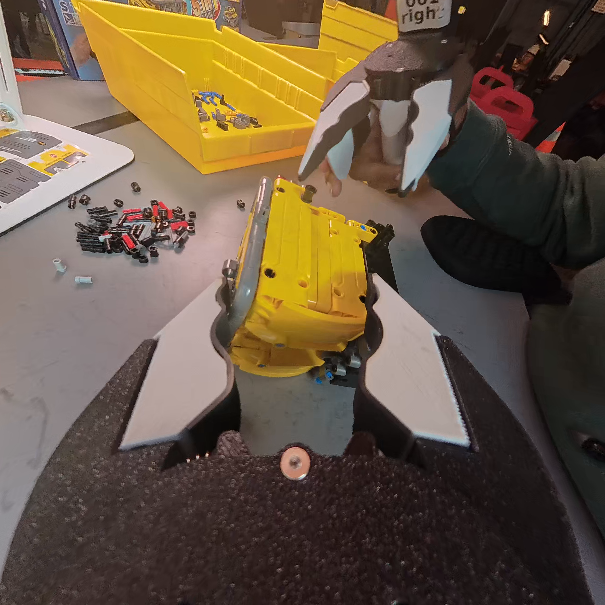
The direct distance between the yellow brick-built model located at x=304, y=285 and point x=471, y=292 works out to 261 mm.
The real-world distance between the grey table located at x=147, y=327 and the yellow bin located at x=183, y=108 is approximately 242 mm.
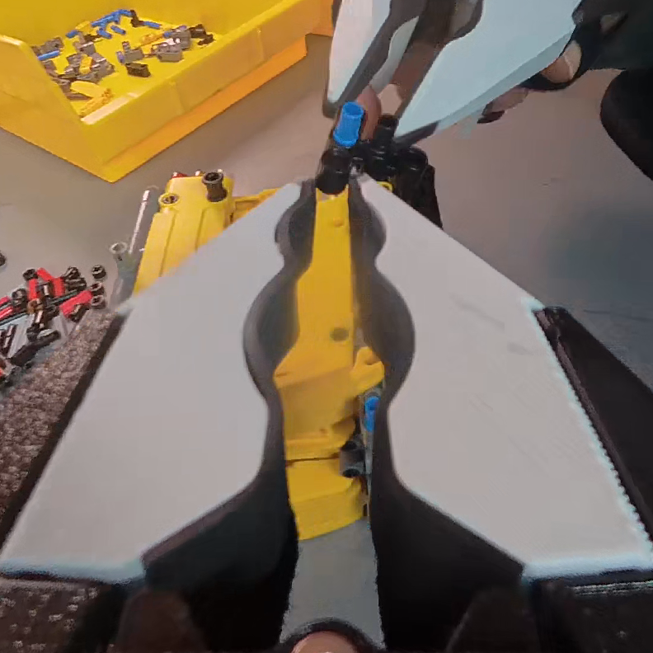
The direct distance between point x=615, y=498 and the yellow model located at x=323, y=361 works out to 115 mm.
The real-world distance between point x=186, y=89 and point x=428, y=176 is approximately 278 mm.
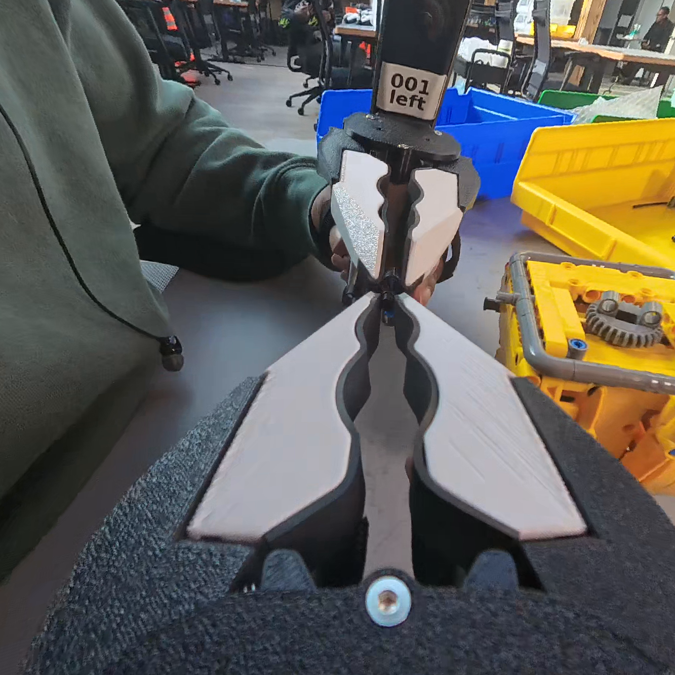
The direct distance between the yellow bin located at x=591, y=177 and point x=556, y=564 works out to 548 mm.
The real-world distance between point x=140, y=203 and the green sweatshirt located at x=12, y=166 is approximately 170 mm.
